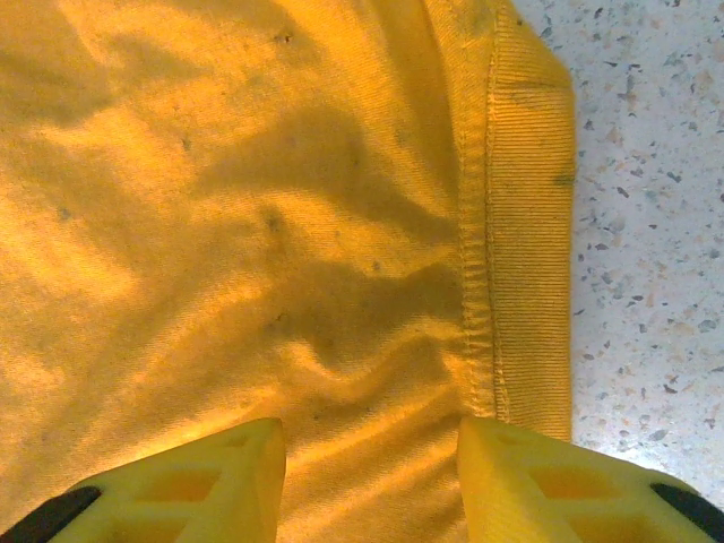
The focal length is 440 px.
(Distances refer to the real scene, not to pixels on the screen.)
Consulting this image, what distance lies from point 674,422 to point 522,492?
0.256ft

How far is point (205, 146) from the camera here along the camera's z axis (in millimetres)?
131

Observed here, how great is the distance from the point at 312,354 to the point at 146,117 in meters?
0.088

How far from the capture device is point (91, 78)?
0.438 feet

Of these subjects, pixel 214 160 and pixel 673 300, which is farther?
pixel 214 160

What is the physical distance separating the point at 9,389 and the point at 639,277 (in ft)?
0.638

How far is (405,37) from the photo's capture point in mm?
116

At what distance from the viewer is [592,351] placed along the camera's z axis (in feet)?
0.378

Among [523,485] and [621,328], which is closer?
[523,485]

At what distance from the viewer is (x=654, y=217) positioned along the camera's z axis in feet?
0.358

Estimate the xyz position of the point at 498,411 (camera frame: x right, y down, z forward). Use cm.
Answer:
(3.5, 3.5, 11.4)

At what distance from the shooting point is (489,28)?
109mm

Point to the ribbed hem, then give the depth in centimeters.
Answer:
[515,226], 11.5 centimeters

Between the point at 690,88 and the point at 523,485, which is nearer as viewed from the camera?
the point at 523,485

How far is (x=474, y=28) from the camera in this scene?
0.110 metres

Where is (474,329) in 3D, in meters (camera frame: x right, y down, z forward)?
(0.030, 0.015, 0.121)

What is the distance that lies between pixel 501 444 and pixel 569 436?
48 millimetres

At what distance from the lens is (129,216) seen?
0.137 metres
